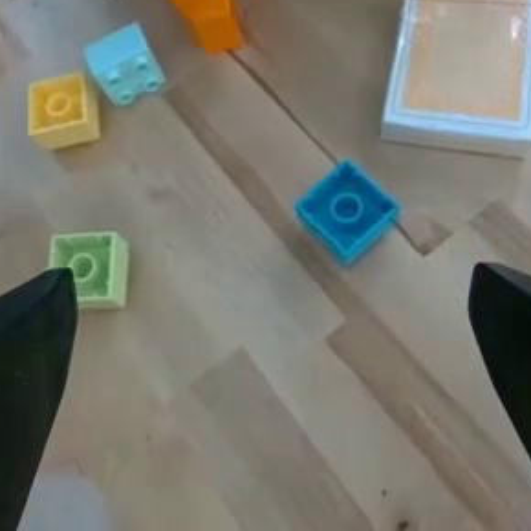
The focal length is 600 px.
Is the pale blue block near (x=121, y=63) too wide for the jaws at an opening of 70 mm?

No.

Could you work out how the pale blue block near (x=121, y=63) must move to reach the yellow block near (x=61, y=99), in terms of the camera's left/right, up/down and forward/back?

Left: 34 mm, down: 16 mm and forward: 13 mm.

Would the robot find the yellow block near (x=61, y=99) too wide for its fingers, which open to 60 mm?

No.

